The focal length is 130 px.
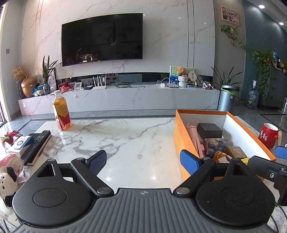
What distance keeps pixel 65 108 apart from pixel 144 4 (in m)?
1.850

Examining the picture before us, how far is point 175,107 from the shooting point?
1.828m

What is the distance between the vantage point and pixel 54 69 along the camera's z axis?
1674 mm

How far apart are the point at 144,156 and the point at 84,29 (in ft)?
6.212

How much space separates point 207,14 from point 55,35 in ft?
7.920

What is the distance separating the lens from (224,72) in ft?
6.078

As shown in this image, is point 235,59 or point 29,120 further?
point 235,59

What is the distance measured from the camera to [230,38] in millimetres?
1617

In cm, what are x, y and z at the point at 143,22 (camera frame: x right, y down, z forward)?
(-0.1, -136.2, 151.2)

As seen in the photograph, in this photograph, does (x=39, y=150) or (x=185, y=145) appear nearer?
(x=185, y=145)

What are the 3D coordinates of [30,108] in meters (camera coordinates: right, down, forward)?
(-1.947, -0.180, 1.666)

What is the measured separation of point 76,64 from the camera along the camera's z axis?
64.31 inches

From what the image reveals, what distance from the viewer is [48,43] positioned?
1.482 m

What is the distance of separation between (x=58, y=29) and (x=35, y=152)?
208.6cm

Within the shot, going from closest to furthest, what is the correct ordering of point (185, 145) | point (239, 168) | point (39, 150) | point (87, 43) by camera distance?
1. point (239, 168)
2. point (185, 145)
3. point (39, 150)
4. point (87, 43)

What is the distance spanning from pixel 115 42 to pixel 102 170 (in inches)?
67.32

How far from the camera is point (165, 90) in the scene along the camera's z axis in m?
1.725

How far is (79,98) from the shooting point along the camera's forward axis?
1687 millimetres

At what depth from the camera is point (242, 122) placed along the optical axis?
2.040 feet

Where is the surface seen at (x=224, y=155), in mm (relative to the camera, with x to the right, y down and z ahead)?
(213, 94, 301)

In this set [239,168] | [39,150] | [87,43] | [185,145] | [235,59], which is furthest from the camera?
[235,59]

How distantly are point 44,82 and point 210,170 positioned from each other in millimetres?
2294
